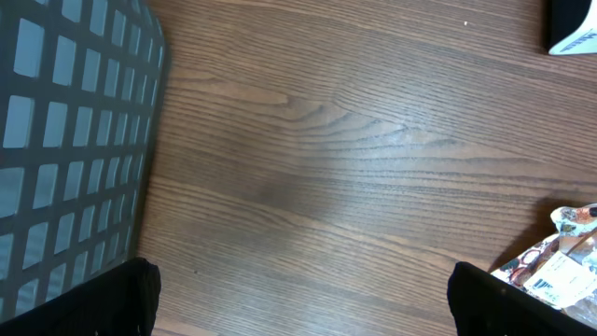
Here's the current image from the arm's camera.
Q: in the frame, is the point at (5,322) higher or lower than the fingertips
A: In the frame, the point at (5,322) appears lower than the fingertips.
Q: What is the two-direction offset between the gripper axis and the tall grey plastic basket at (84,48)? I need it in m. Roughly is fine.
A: Move the gripper 0.13 metres left and 0.06 metres up.
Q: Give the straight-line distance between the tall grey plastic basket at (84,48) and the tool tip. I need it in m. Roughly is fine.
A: Approximately 0.20 metres.
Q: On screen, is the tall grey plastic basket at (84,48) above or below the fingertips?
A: The tall grey plastic basket at (84,48) appears above the fingertips in the photo.
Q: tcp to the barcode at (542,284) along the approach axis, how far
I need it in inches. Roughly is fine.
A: Approximately 6 inches.
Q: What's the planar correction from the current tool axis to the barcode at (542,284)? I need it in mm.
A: To center the barcode at (542,284) on the tool axis, the gripper moves 244 millimetres right and 164 millimetres down.
